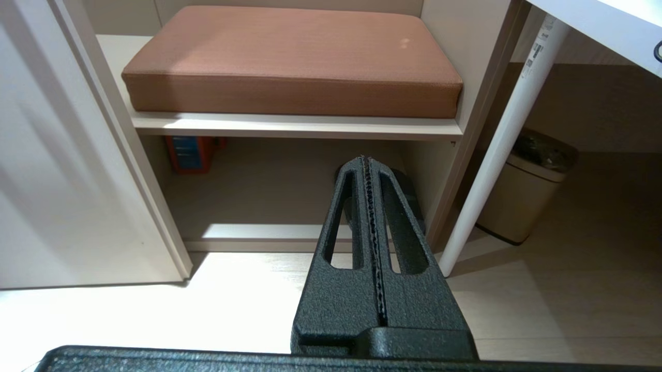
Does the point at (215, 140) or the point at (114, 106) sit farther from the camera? point at (215, 140)
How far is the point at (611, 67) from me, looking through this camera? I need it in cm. 115.9
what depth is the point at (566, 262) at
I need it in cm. 100.1
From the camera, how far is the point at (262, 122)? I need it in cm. 70.4
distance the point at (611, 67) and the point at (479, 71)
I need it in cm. 89.6
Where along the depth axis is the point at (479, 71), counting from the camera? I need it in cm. 62.9
